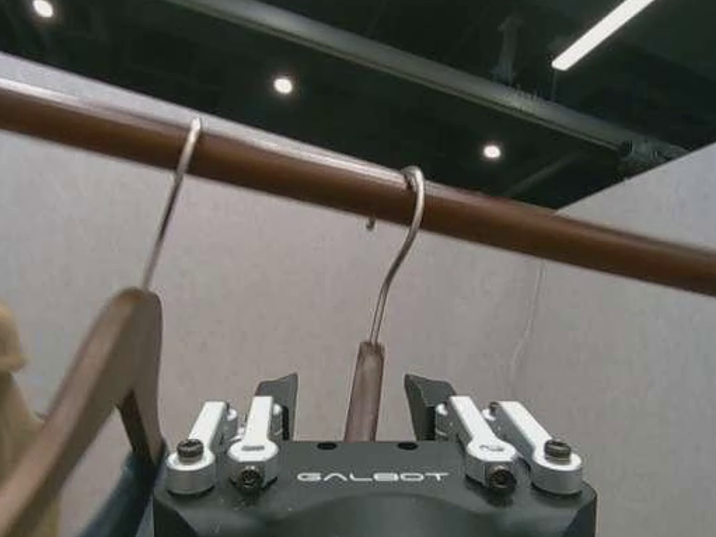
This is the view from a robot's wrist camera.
[request] Out of the spot at pixel (461, 327) and the spot at pixel (299, 110), which one is the farther away?
[reply] The spot at pixel (299, 110).
[request] Is the camera more than 2.1 meters away from the spot at pixel (538, 340)?
[reply] No.
[request] Judging by depth only, is the spot at pixel (363, 316) nearer to the viewer than the spot at pixel (708, 349)?
[reply] No.
[request] Need depth of the spot at pixel (44, 262) from the camera. [meters]
[reply] 1.10 meters.
[request] What depth does the camera see the spot at pixel (52, 182) at in meters?
[reply] 1.12 meters.
